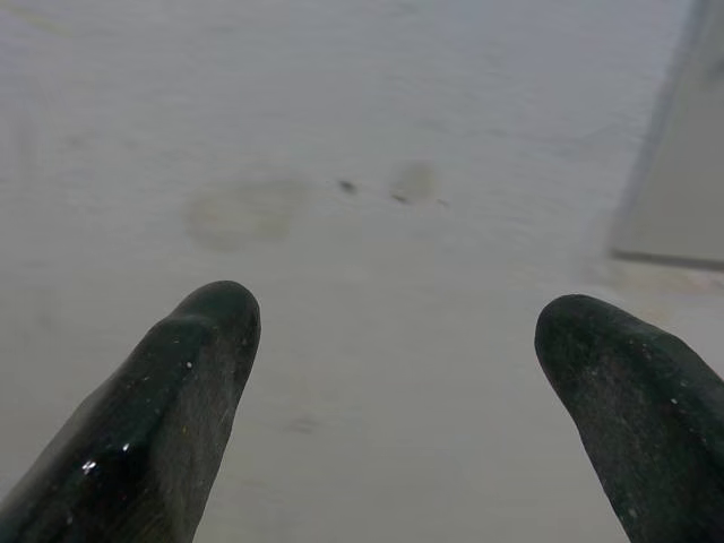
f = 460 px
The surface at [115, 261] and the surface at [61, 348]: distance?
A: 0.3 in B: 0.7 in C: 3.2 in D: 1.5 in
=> C: 3.2 in
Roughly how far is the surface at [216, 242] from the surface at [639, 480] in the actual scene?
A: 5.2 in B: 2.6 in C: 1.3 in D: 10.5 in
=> D: 10.5 in
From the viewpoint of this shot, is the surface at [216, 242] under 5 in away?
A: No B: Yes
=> A: No
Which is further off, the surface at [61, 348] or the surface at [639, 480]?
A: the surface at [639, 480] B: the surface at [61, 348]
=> B: the surface at [61, 348]
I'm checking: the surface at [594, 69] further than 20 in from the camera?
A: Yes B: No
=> B: No
